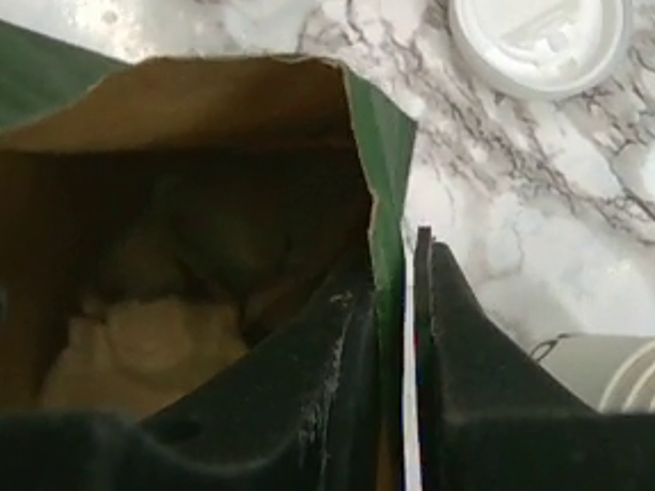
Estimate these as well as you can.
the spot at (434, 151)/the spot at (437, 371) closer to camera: The spot at (437, 371).
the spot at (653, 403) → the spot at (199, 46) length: 25.0 cm.
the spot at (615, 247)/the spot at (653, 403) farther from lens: The spot at (615, 247).
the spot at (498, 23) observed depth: 42.6 cm.
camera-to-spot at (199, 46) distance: 41.5 cm.
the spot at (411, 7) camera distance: 43.7 cm.
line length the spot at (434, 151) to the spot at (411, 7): 7.3 cm.
